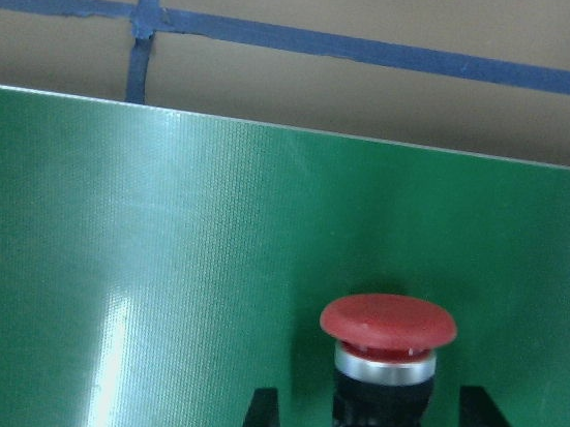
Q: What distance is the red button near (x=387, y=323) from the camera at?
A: 14.1 cm
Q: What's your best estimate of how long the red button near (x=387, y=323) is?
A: 4.1 cm
